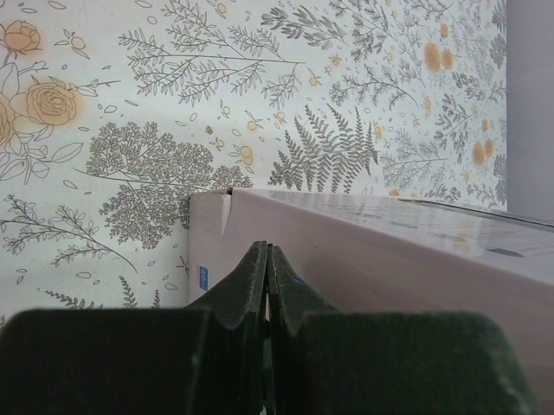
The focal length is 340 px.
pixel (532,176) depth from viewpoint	24 in
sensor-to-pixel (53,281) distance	8 in
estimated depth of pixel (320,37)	13 in
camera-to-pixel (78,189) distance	9 in
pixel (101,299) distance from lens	9 in
